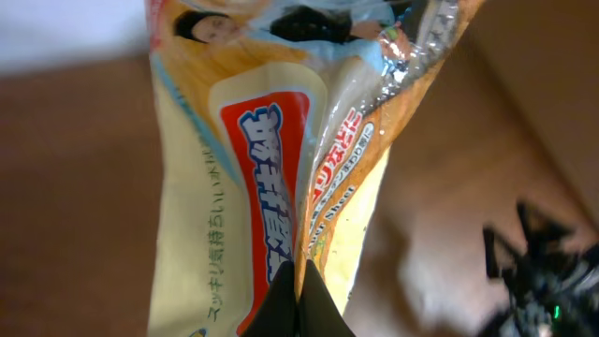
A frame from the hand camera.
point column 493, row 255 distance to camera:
0.433 meters
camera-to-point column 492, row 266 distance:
0.435 meters
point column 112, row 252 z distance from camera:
0.414 meters
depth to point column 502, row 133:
0.836 meters
